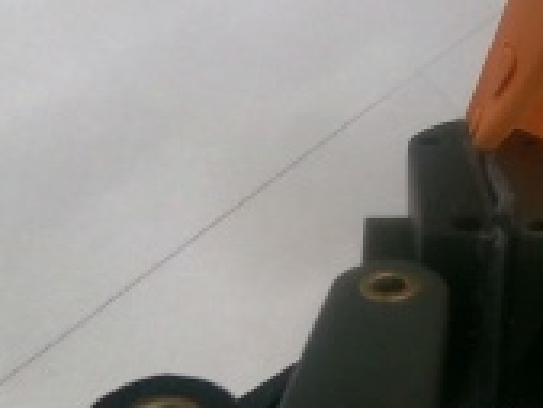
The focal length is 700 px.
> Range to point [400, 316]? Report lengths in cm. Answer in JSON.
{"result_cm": 7.3}
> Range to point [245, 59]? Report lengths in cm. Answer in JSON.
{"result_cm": 29.3}
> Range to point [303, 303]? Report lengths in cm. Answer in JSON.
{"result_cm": 25.2}
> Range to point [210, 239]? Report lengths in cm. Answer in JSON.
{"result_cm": 25.3}
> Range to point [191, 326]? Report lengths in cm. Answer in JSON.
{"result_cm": 23.6}
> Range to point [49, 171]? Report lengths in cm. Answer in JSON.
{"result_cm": 24.7}
